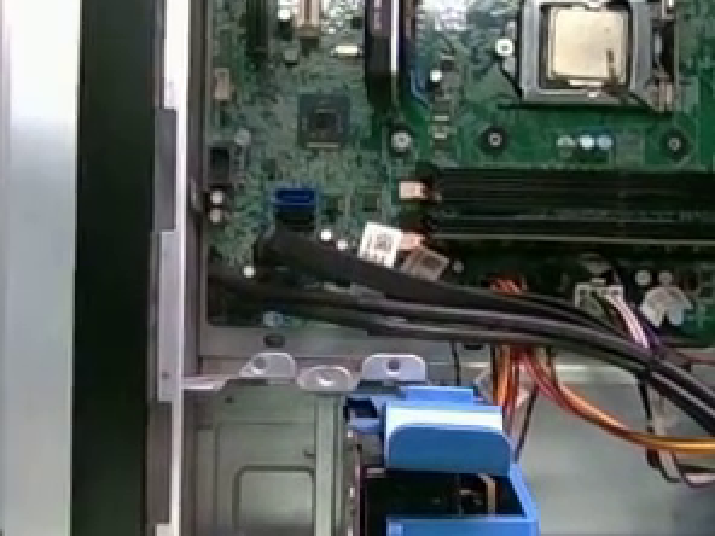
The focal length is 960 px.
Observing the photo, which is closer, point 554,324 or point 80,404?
point 80,404

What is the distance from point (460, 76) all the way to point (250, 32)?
8.9 cm

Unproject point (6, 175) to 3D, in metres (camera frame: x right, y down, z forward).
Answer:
(-0.154, -0.040, 0.425)

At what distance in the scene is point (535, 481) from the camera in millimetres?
404

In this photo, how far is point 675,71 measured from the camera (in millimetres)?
401

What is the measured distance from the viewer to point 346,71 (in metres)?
0.407

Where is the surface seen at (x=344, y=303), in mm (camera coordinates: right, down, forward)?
(-4, 13, 330)

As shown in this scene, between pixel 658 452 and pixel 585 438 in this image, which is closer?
pixel 658 452

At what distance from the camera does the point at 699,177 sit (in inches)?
15.54

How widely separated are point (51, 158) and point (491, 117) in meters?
0.191

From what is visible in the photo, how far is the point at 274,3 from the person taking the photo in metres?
0.407

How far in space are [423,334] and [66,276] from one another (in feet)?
0.585

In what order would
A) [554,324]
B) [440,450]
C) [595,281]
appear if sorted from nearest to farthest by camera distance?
[440,450], [554,324], [595,281]

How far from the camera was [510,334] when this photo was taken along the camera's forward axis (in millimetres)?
329

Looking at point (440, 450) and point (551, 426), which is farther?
point (551, 426)

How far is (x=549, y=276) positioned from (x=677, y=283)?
56 millimetres

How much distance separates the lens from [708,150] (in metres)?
0.401

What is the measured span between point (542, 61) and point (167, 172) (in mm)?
204

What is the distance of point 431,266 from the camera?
1.124 feet

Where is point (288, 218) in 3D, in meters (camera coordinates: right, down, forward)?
(-0.028, -0.020, 0.396)

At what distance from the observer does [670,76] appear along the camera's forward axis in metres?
0.401

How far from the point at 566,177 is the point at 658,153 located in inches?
1.62

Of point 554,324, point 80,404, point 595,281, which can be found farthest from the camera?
point 595,281
